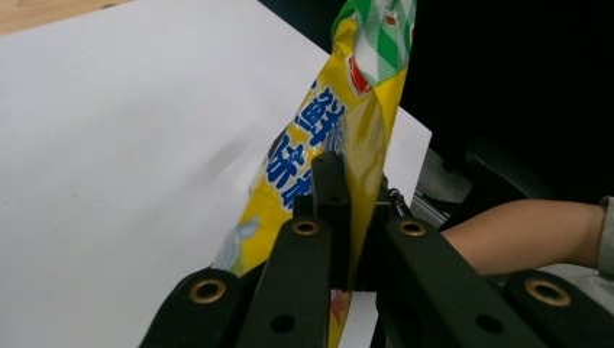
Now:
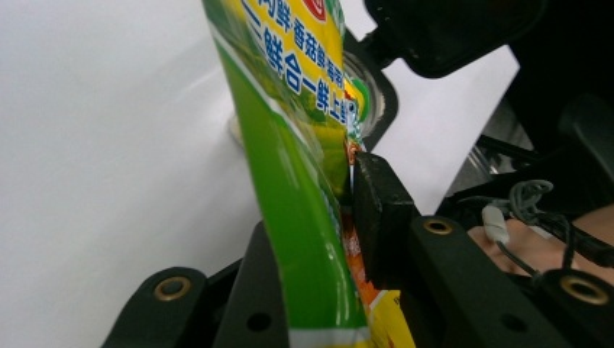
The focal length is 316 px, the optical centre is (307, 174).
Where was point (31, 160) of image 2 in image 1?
[141, 223]
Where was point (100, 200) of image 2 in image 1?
[181, 243]
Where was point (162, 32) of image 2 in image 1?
[202, 146]
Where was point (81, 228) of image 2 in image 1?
[172, 260]
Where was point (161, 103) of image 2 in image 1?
[207, 184]
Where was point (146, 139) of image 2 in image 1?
[202, 205]
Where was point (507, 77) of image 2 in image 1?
[426, 139]
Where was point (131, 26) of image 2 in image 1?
[185, 145]
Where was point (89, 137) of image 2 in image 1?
[170, 206]
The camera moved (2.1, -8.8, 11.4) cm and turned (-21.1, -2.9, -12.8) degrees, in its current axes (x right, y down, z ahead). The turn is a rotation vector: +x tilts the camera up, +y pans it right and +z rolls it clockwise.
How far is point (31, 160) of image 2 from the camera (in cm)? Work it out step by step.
Same point in image 1: (141, 223)
Lens distortion: small
With the camera's turn undone = (141, 223) rotated by (21.1, 2.9, 12.8) degrees = (162, 69)
Parallax in x = 162 − 31 = 131 px
Pixels from centre = 162 − 307 = -145 px
Depth = (focal length × move right − pixels from centre × move ahead) ÷ parallax = (316 × 2.1 − (-145) × 11.4) ÷ 131 = (663.6 − (-1653)) ÷ 131 = 2316.6 ÷ 131 = 17.7 cm
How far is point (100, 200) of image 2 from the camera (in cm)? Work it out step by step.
Same point in image 1: (181, 243)
Lens distortion: small
With the camera's turn undone = (181, 243) rotated by (21.1, 2.9, 12.8) degrees = (200, 98)
Parallax in y = 98 − 200 = -102 px
Pixels from centre = 98 − 174 = -76 px
Depth = (focal length × move down − pixels from centre × move ahead) ÷ parallax = (316 × (-8.8) − (-76) × 11.4) ÷ (-102) = (-2780.8 − (-866.4)) ÷ (-102) = -1914.4 ÷ (-102) = 18.8 cm
